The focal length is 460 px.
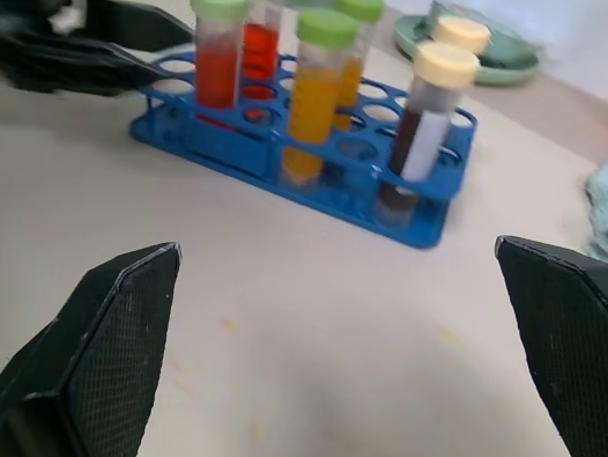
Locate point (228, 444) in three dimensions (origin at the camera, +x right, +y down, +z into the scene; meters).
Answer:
(-0.032, 0.090, 0.189)

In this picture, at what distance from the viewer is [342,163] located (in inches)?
11.34

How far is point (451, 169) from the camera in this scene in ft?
0.97

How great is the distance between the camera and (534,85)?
58.1 centimetres

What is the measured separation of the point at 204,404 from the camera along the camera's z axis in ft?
0.66

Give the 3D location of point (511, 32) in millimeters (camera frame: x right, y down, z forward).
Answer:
(242, -228, 533)

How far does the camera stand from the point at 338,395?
0.702 feet

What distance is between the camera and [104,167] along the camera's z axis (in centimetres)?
31.3

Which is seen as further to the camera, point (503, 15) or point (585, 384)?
point (503, 15)

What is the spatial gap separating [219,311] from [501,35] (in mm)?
478

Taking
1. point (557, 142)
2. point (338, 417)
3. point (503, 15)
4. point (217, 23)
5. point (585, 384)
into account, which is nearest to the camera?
point (585, 384)

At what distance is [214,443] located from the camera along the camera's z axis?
0.19 meters

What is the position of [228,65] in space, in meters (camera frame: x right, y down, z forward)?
(-0.048, -0.104, 0.290)

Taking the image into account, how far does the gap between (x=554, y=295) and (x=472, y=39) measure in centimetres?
24.3

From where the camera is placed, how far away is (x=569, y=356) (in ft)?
0.25

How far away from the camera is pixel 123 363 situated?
7.0 cm

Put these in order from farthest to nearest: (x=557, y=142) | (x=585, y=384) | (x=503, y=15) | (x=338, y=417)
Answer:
(x=503, y=15)
(x=557, y=142)
(x=338, y=417)
(x=585, y=384)

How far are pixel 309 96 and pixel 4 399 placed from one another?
247 millimetres

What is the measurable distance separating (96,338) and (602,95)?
69.0cm

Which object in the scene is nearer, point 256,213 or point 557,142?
point 256,213

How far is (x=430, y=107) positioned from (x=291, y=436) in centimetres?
17.9
